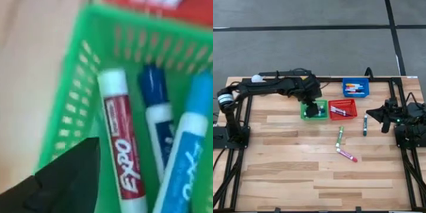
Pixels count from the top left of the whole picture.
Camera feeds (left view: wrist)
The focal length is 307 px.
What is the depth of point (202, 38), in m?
0.165
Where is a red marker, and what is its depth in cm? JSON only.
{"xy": [118, 157], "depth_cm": 19.1}
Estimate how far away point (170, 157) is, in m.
0.187
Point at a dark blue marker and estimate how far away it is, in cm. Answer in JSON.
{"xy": [155, 107], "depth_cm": 19.7}
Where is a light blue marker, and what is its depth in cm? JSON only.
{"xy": [180, 173], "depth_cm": 18.0}
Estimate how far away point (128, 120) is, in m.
0.193
